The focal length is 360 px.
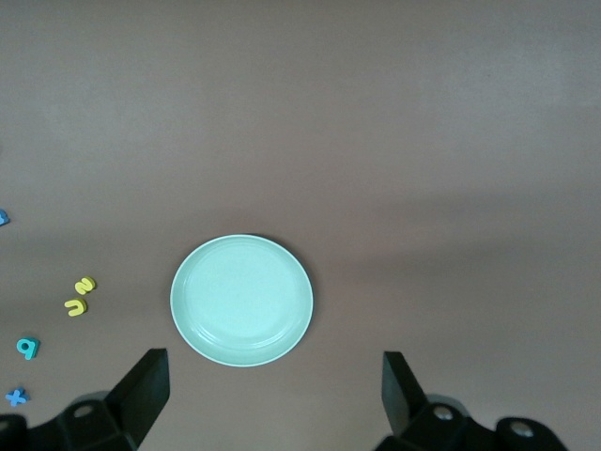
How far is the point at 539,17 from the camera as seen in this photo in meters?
0.46

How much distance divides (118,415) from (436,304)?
506 mm

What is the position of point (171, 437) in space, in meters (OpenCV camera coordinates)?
(-0.214, 0.342, 0.585)

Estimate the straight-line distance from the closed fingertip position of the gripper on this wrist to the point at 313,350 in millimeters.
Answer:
414

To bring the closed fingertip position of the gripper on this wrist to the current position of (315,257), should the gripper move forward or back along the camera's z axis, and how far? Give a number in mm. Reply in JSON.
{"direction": "forward", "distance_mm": 359}

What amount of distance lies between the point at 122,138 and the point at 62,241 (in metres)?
0.17

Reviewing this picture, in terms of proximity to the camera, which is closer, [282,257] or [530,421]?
[530,421]

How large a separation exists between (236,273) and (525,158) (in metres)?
0.44

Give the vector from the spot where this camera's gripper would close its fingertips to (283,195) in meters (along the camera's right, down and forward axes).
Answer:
(-0.016, -0.103, 0.339)

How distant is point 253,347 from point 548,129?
0.52 m

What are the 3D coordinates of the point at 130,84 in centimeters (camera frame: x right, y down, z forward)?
(-22.3, -18.5, 46.5)

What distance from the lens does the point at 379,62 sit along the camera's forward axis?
1.533 feet

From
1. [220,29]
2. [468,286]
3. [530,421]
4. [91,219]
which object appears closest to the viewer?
[530,421]

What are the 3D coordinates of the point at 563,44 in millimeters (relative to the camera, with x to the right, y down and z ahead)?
(340, -237, 469)

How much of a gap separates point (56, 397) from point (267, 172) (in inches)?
19.10

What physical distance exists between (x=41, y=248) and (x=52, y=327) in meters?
0.12

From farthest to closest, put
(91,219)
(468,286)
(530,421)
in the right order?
(468,286), (91,219), (530,421)

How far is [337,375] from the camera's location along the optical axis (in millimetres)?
567

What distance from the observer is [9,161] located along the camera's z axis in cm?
48.3

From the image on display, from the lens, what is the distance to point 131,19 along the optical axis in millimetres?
449

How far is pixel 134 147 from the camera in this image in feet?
1.58

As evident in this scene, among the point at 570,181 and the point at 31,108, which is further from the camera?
the point at 570,181

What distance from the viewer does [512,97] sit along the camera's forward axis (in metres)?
0.48

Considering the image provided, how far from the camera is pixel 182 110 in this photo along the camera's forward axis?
474 millimetres

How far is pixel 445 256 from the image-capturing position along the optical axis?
0.53m

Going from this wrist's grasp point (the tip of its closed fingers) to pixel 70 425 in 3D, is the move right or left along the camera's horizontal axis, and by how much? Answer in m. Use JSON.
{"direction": "left", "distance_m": 0.053}
